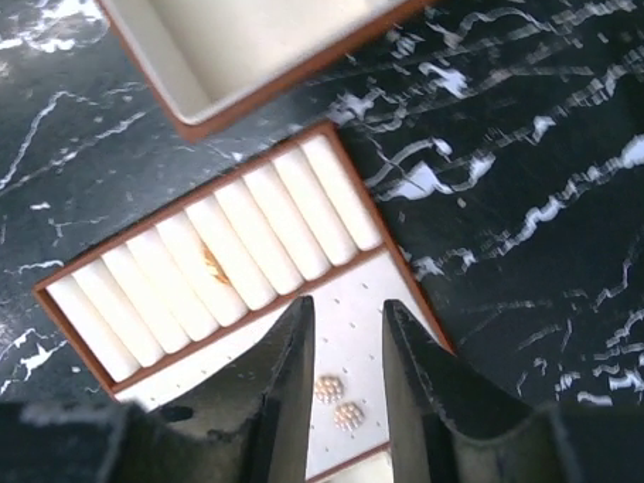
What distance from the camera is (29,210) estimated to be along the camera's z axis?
272mm

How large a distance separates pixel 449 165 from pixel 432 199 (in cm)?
1.8

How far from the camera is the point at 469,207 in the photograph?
263mm

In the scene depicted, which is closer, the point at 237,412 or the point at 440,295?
the point at 237,412

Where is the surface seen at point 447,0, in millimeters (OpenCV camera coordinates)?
(55, -106, 239)

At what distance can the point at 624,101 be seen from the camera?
0.810ft

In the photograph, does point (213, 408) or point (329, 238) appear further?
point (329, 238)

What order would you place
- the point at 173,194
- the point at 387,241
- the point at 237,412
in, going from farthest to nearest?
1. the point at 173,194
2. the point at 387,241
3. the point at 237,412

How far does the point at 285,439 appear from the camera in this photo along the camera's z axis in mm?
92

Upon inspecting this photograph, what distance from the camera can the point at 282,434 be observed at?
88 mm

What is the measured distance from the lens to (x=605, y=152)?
25.4 centimetres

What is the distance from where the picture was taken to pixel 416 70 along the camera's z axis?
0.247 metres

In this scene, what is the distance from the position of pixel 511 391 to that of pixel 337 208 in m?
0.140

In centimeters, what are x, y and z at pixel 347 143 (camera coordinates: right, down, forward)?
(1.2, -4.5, 25.7)

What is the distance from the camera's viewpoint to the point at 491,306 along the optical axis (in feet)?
0.909

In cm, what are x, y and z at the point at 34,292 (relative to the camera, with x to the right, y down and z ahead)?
(-13.0, 2.3, 25.8)

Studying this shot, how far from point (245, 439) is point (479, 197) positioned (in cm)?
22.0

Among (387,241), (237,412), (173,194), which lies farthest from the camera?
(173,194)

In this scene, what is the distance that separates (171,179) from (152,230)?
0.096ft

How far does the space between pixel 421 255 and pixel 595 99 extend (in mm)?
108

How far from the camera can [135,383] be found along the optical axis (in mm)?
269

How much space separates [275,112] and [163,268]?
0.285 ft

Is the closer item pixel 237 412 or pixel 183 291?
pixel 237 412
